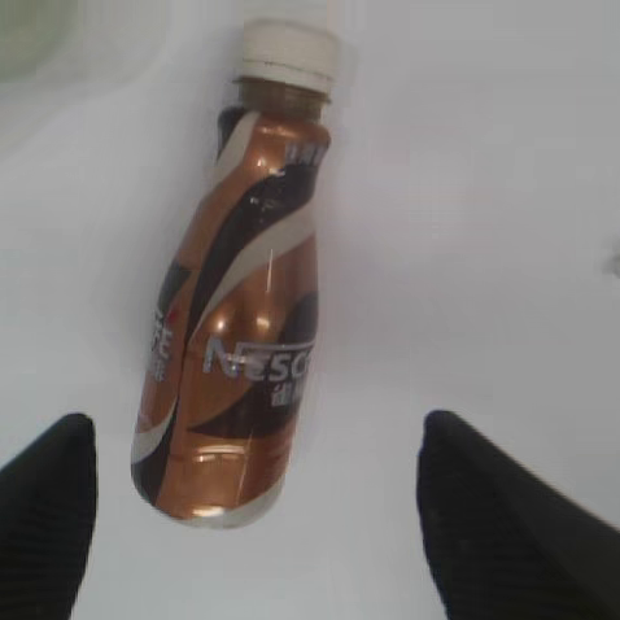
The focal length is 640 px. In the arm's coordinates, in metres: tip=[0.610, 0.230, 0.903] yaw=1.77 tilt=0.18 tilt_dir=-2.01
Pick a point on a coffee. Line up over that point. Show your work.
Coffee: at (234, 278)
Where the gripper would land: (293, 319)
Offset right in the picture ≈ -0.019 m
Offset up in the picture ≈ 0.014 m
Picture right, in the arm's axes = (cos(yaw), sin(yaw)) = (cos(1.77), sin(1.77)) = (-0.198, 0.980)
Picture up, in the arm's axes = (-sin(yaw), cos(yaw)) = (-0.980, -0.198)
Move = offset right × picture right + offset up × picture up = -0.019 × (-0.198, 0.980) + 0.014 × (-0.980, -0.198) = (-0.010, -0.021) m
New position = tip + move = (0.610, 0.230) + (-0.010, -0.021) = (0.600, 0.209) m
Distance to move = √((-0.010)² + (-0.021)²) = 0.023 m
Lined up before moving (within 0.02 m)? 0.023 ≥ 0.02, so no
